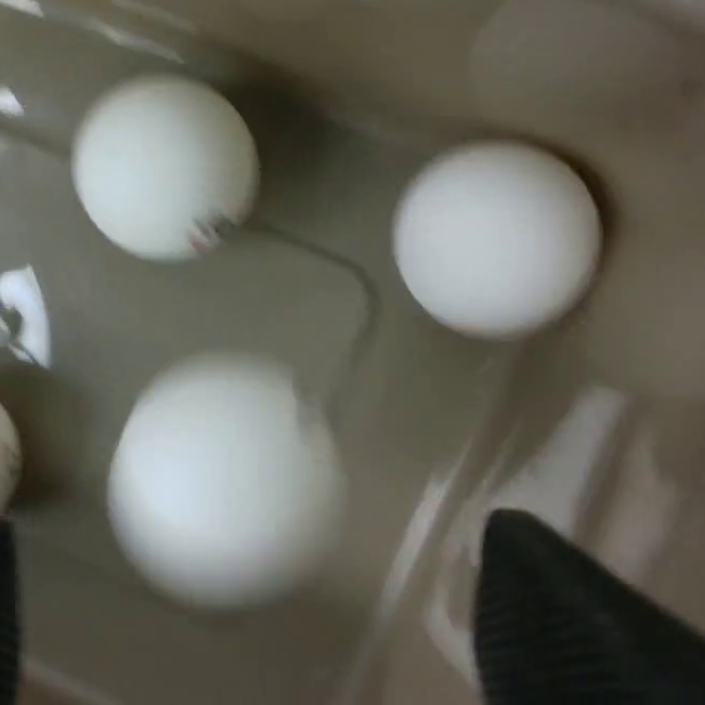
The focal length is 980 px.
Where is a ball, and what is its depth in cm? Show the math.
Location: (167, 167)
Opposite edges: (102, 98), (224, 232)
Apparent size = √((224 − 102)² + (232 − 98)²) = 181 px
Actual size ≈ 3.8 cm
Distance from the camera = focal length × actual size / apparent size = 980 × 3.8 / 181 = 20.6 cm
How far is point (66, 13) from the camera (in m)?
0.246
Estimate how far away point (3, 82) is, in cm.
25.3
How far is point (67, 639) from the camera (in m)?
0.262
